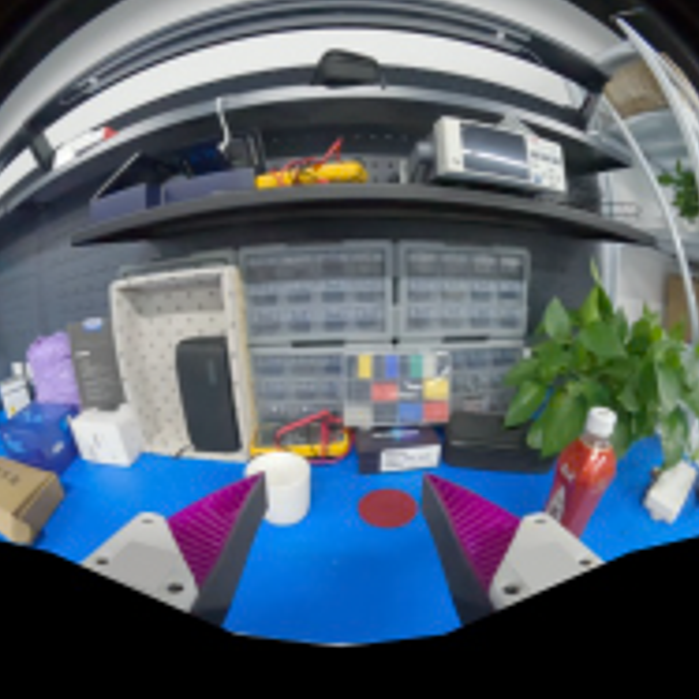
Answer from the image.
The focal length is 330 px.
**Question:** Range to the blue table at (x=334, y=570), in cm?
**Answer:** about 33.2cm

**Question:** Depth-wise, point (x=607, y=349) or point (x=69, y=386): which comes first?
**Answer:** point (x=607, y=349)

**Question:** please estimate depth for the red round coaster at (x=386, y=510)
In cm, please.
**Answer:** about 44.0cm

